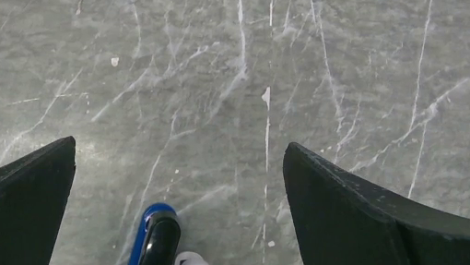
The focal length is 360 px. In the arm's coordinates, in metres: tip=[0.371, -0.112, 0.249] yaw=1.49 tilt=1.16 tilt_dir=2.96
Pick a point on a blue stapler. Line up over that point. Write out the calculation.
Blue stapler: at (159, 232)
Where the gripper would land: (132, 180)
Error right in the picture ≈ 0.022 m
Error up in the picture ≈ -0.045 m
Picture right, in the arm's axes = (cos(yaw), sin(yaw)) = (cos(1.49), sin(1.49)) = (0.081, 0.997)
Picture up, in the arm's axes = (-sin(yaw), cos(yaw)) = (-0.997, 0.081)
Move = error right × picture right + error up × picture up = 0.022 × (0.081, 0.997) + (-0.045) × (-0.997, 0.081) = (0.047, 0.018) m
Target = tip + move = (0.371, -0.112) + (0.047, 0.018) = (0.418, -0.094) m
Distance to move = √(0.047² + 0.018²) = 0.050 m
Already lined up (within 0.02 m)? 0.050 ≥ 0.02, so no
